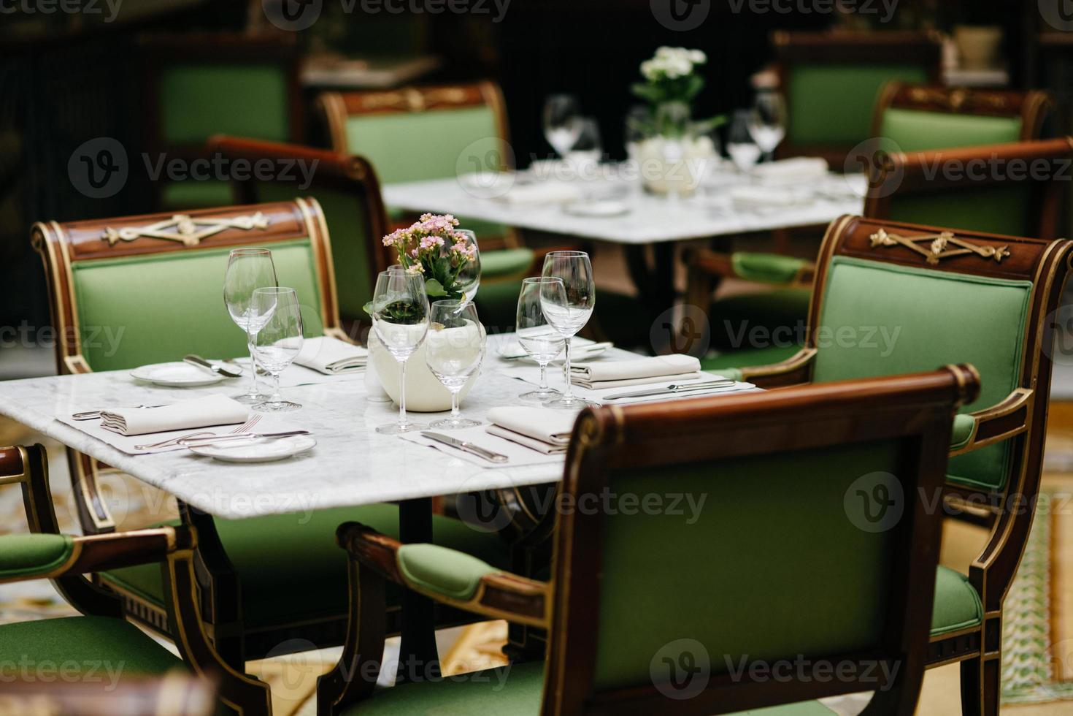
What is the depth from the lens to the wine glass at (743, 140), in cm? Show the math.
Edges: (733, 112), (750, 168)
Physical size across the view: about 17.6 cm
Apparent size = sqrt((750 - 733)^2 + (168 - 112)^2) = 59 px
Focal length: about 2590 px
Distance = focal length * physical size / apparent size = 2590 * 17.6 / 59 = 772.6 cm
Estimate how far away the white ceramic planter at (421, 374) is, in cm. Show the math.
Edges: (369, 329), (467, 395)
Physical size across the view: about 16.7 cm
Apparent size = sqrt((467 - 369)^2 + (395 - 329)^2) = 118 px
Distance = focal length * physical size / apparent size = 2590 * 16.7 / 118 = 366.6 cm
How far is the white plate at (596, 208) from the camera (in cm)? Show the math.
Edges: (563, 208), (630, 208)
Physical size across the view: about 17.5 cm
Apparent size = 630 - 563 = 67 px
Distance = focal length * physical size / apparent size = 2590 * 17.5 / 67 = 676.5 cm
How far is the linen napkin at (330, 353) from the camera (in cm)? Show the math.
Edges: (302, 344), (365, 365)
Physical size across the view: about 10.9 cm
Apparent size = sqrt((365 - 302)^2 + (365 - 344)^2) = 66 px
Distance = focal length * physical size / apparent size = 2590 * 10.9 / 66 = 427.7 cm
